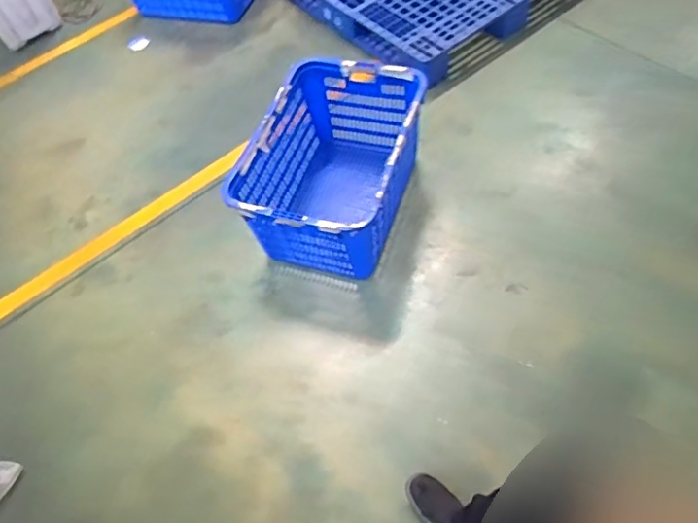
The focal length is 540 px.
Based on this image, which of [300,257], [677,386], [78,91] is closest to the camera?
[677,386]

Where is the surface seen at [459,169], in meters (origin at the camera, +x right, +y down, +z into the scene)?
(0.395, -0.328, 1.943)

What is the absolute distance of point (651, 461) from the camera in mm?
1441

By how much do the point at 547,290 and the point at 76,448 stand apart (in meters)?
1.53

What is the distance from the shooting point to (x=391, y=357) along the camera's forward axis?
1.67 meters

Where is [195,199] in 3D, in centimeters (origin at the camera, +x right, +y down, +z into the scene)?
(-58.5, -23.6, 207.8)

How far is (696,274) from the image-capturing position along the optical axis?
163.4 cm

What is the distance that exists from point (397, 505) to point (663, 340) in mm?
869

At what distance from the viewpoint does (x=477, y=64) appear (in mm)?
2185

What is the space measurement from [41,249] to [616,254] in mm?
2016

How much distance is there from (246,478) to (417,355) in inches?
23.93

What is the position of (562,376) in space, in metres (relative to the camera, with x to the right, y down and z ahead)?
(0.612, 0.330, 1.552)

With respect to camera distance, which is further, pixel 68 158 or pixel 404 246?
pixel 68 158

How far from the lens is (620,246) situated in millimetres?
1737

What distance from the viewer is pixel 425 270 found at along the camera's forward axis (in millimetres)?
1799

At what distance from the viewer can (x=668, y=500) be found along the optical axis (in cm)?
140.0

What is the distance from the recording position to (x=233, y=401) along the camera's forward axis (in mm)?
1602

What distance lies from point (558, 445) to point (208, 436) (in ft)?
3.21

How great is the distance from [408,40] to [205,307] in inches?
52.69

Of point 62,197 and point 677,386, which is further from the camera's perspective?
point 62,197

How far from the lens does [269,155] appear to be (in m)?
1.83

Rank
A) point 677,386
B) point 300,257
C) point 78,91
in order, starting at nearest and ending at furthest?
point 677,386 < point 300,257 < point 78,91

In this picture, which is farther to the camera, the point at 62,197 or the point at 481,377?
the point at 62,197
